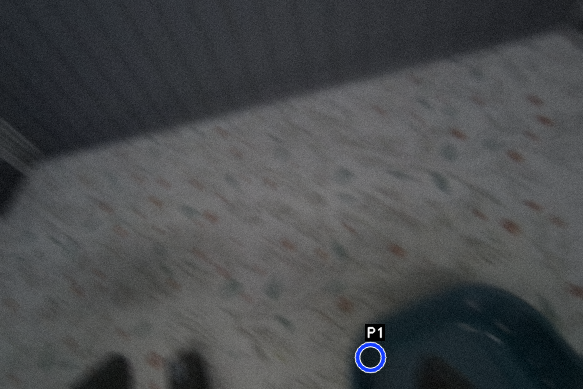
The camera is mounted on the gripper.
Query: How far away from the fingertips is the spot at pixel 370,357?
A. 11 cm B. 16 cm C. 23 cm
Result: C
